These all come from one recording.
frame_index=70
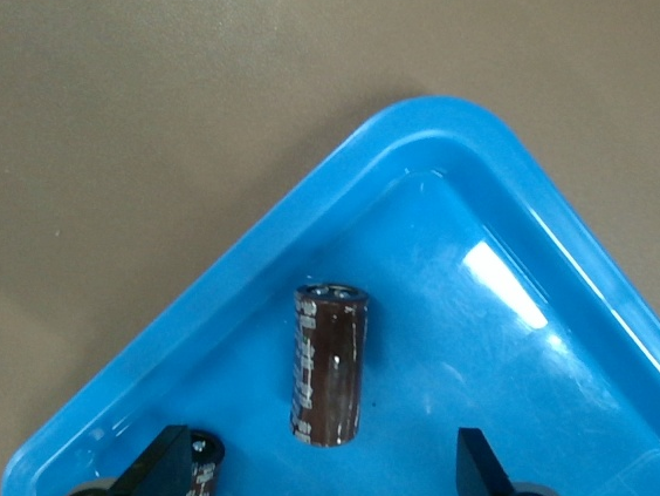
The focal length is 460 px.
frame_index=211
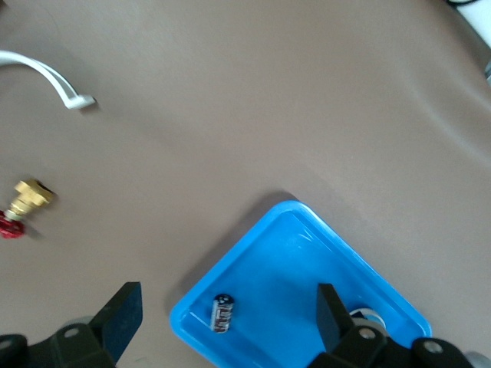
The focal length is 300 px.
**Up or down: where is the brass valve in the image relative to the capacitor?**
up

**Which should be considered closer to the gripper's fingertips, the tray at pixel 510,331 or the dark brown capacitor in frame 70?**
dark brown capacitor

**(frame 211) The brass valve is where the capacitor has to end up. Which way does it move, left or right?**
left

